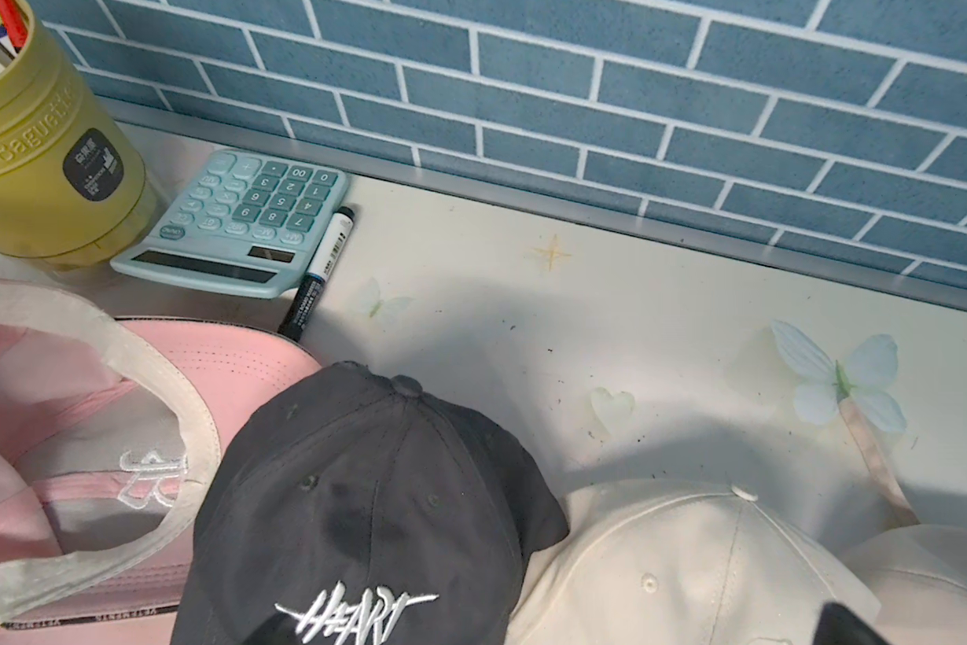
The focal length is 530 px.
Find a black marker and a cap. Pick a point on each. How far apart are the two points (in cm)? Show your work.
Black marker: pixel (339, 229), depth ≈ 43.7 cm
Cap: pixel (380, 511), depth ≈ 26.0 cm
Offset in the image plane ≈ 18.2 cm
Depth offset = 43.7 - 26.0 = 17.7 cm
Straight-line distance = sqrt(offset in the image plane^2 + depth offset^2) = sqrt(18.2^2 + 17.7^2) = 25.4 cm
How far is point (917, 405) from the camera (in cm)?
43.3
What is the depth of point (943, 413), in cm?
43.3
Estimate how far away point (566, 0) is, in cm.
35.3
